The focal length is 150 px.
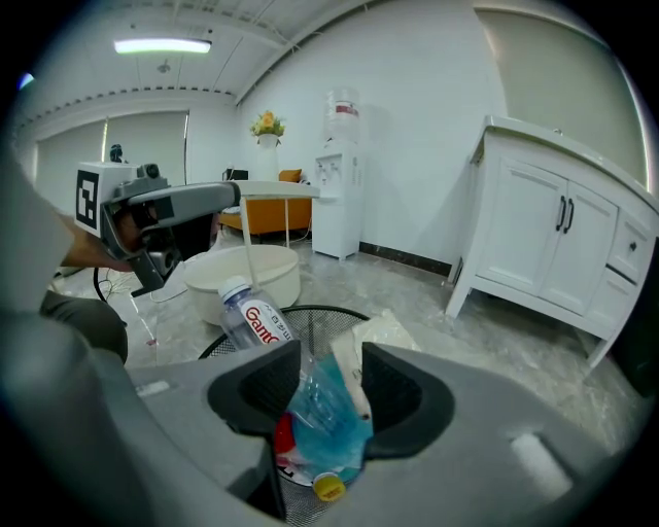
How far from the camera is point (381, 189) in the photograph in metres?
1.108

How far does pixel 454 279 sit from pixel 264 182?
44.14 inches

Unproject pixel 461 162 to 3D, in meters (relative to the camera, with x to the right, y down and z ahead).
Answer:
(0.820, -0.639, 0.689)

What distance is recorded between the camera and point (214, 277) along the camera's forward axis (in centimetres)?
42.7

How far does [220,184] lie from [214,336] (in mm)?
548

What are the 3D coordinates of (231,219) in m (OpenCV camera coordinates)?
(-1.145, -0.518, 1.588)

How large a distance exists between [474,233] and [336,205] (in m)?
0.833

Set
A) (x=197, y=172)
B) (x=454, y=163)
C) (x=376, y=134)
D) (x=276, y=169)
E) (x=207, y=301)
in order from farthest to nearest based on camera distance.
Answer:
(x=197, y=172)
(x=376, y=134)
(x=454, y=163)
(x=276, y=169)
(x=207, y=301)

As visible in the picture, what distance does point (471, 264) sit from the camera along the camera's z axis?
1.563ft

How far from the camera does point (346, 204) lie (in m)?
1.045

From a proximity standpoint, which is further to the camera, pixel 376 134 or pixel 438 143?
pixel 376 134

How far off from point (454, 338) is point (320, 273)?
29.99 inches

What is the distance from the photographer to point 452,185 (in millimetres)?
778

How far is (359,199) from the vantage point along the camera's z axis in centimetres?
116.1

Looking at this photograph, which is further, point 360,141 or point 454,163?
point 360,141

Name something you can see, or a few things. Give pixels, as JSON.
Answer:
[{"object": "white packet", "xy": [386, 331]}, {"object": "clear labelled bottle", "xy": [252, 316]}, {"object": "water dispenser", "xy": [338, 201]}]

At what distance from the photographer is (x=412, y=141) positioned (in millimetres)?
840

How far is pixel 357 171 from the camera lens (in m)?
1.044
